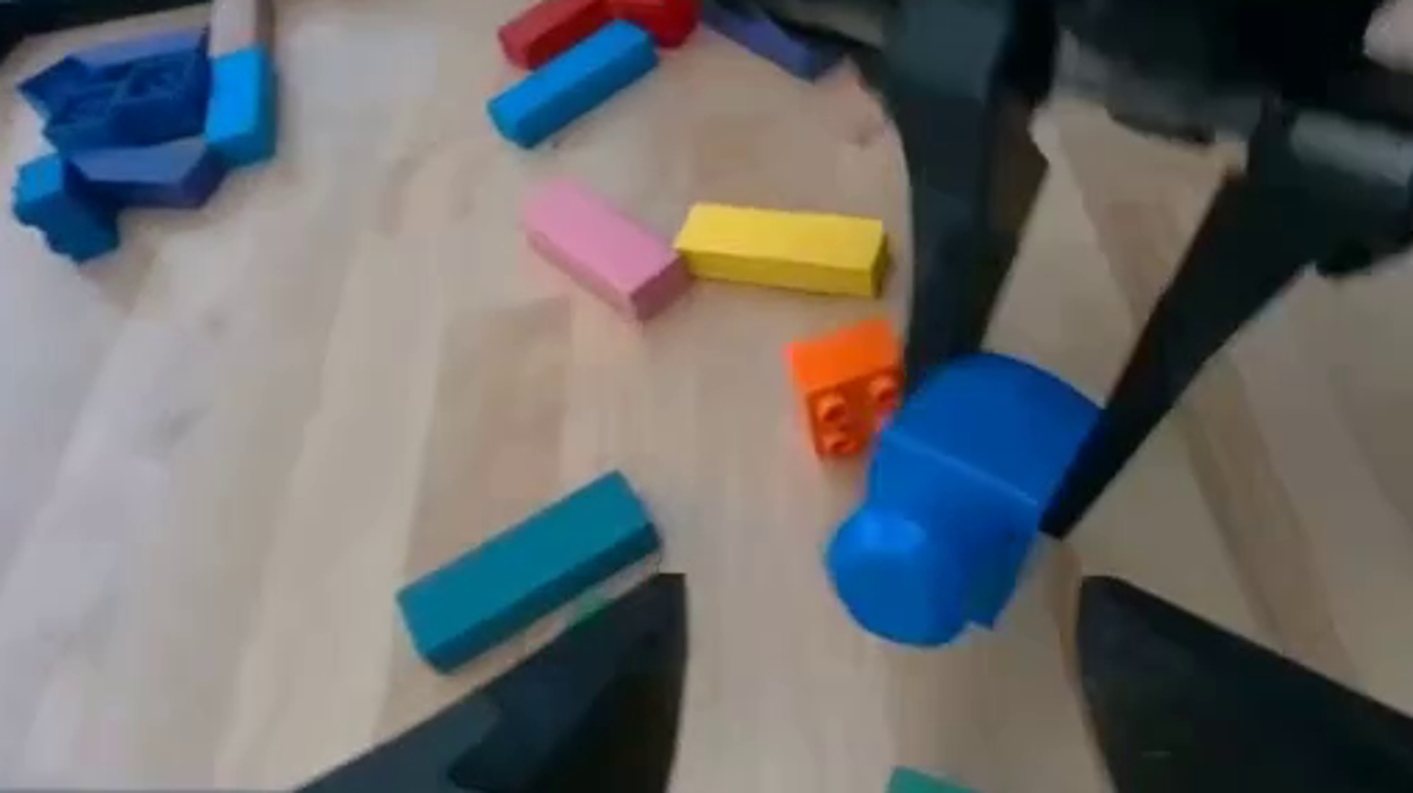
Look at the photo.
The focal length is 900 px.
1. If the yellow bar at (796, 251) had to go to where the small blue brick at (610, 59) is, what would the move be in the camera's left/right, up/down and forward/back directions?
A: 3 inches right, then 4 inches down, then 3 inches forward
B: 3 inches left, then 4 inches up, then 3 inches forward
C: 3 inches right, then 4 inches up, then 3 inches forward
D: 3 inches left, then 4 inches down, then 3 inches forward
B
2. If the orange brick at (844, 365) were pushed to the small blue brick at (610, 59), would it move closer to the viewer or farther from the viewer?
A: farther
B: closer
A
3. Can you confirm whether the yellow bar at (796, 251) is narrower than 1.8 inches?
A: Yes
B: No
A
4. Quick check: is the pink bar at (585, 237) less than 2 inches wide?
A: No
B: Yes
B
5. The small blue brick at (610, 59) is where the orange brick at (844, 365) has to end up. Which way does it move, left or right?
A: right
B: left
B
